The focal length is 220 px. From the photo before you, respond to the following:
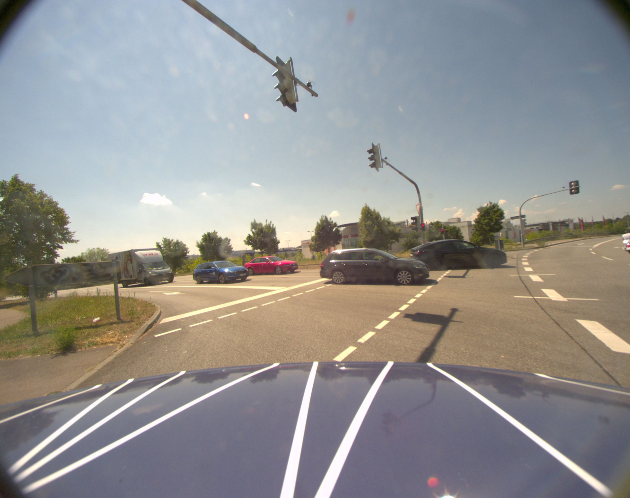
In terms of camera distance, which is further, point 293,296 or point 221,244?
point 221,244

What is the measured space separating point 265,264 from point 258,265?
0.73m

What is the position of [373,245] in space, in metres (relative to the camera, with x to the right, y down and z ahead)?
(9.00, -0.86, 34.46)

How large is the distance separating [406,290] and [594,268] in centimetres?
1106

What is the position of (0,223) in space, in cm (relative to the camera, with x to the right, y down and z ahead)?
(-1947, -170, 1363)

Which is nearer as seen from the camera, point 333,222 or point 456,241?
point 333,222

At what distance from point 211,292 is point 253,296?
3.54 metres

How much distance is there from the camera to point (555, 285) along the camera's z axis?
7.67m

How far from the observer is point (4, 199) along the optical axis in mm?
14661

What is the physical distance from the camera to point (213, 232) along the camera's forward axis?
46704mm

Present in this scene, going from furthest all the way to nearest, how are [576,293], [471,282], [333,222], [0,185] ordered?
[333,222] → [0,185] → [471,282] → [576,293]

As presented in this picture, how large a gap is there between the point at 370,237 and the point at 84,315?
31174mm

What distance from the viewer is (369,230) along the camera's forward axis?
113 feet

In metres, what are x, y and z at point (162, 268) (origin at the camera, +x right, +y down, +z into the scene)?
(-13.73, 1.48, 19.74)

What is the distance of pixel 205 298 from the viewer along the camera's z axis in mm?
9738

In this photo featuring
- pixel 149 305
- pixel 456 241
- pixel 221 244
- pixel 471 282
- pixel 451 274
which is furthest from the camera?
pixel 456 241

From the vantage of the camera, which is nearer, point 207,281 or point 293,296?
point 293,296

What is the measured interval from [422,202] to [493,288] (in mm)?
9371

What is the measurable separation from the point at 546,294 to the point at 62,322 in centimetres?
1370

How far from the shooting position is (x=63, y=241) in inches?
638

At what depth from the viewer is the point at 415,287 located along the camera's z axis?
28.7 feet

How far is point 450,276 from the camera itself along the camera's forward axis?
11.0 metres

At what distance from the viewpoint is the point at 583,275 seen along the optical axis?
938cm
